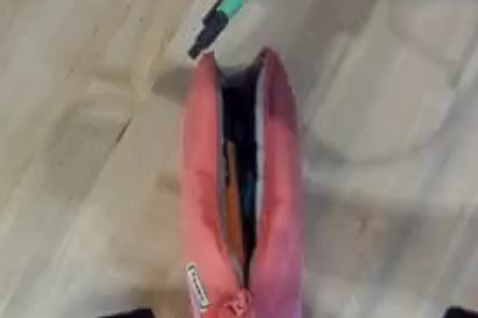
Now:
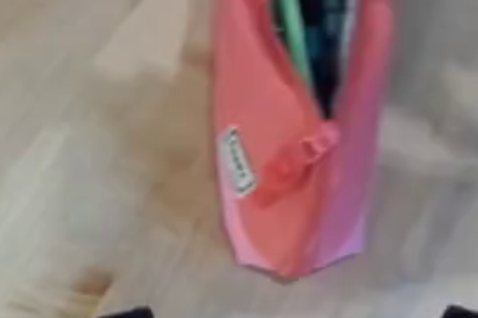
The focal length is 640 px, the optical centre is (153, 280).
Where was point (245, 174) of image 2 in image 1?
[203, 298]
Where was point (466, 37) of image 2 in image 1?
[388, 142]
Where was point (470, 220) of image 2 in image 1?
[390, 301]
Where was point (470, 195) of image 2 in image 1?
[390, 280]
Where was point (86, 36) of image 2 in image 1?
[81, 173]
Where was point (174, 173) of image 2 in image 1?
[157, 282]
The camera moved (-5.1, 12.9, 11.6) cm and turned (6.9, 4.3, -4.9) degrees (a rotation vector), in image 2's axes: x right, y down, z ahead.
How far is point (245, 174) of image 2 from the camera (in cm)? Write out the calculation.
Match in image 1: (203, 298)
Lens distortion: small
Corrected for the turn = (203, 298) rotated by (-6.9, -4.3, 4.9) degrees = (150, 378)
Shift in y = 378 - 174 = 204 px
Pixels from centre = 378 - 280 = 98 px
Depth = (focal length * move down - pixels from centre * move ahead) / shift = (640 * 12.9 - 98 * 11.6) / 204 = (8256 - 1136.8) / 204 = 7119.2 / 204 = 34.9 cm
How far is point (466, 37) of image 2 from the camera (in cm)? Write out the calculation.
Match in image 1: (388, 142)
Lens distortion: small
Corrected for the turn = (388, 142) rotated by (-6.9, -4.3, 4.9) degrees = (339, 241)
Shift in y = 241 - 37 = 204 px
Pixels from centre = 241 - 280 = -39 px
Depth = (focal length * move down - pixels from centre * move ahead) / shift = (640 * 12.9 - (-39) * 11.6) / 204 = (8256 - (-452.4)) / 204 = 8708.4 / 204 = 42.7 cm
